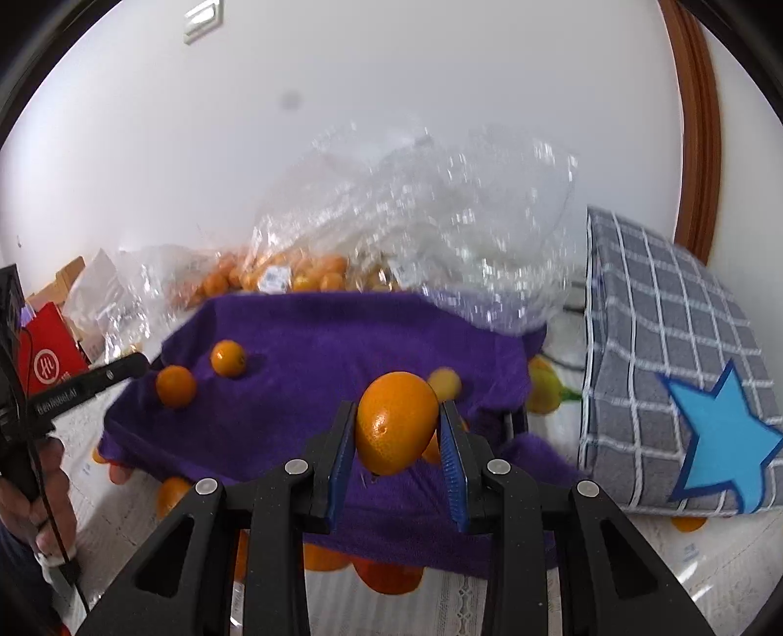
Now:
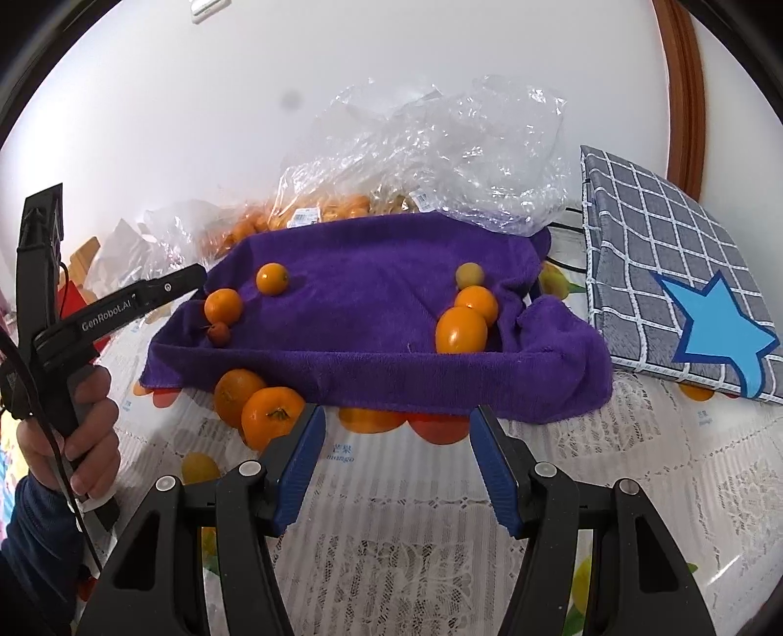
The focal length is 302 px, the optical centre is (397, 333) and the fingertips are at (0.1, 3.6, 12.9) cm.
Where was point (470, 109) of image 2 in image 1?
[461, 170]
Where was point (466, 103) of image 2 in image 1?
[457, 163]
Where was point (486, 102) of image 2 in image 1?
[484, 158]
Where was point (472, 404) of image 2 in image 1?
[426, 556]
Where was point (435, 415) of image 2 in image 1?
[383, 563]
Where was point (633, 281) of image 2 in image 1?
[637, 388]
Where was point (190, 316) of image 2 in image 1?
[145, 389]
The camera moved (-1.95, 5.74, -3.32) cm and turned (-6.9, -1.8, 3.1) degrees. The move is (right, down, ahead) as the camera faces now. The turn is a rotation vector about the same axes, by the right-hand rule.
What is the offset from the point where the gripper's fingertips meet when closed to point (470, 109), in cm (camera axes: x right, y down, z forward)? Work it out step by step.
Match in image 1: (461, 170)
Lens distortion: too large to triangulate
Depth ≈ 21.1 cm
Right of the camera ≈ 6.5 cm
Down from the camera ≈ -20.2 cm
From the fingertips = (right, down, depth) - fingertips = (6.5, -20.2, 21.1) - (0.1, 3.6, 12.9) = (6.4, -23.8, 8.2) cm
Between the fingers? no
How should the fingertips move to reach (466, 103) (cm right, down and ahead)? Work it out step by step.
Match in image 1: (457, 163)
Lens distortion: too large to triangulate
Depth ≈ 21.1 cm
Right of the camera ≈ 6.3 cm
Down from the camera ≈ -20.9 cm
From the fingertips = (right, down, depth) - fingertips = (6.3, -20.9, 21.1) - (0.1, 3.6, 12.9) = (6.2, -24.5, 8.2) cm
Between the fingers? no
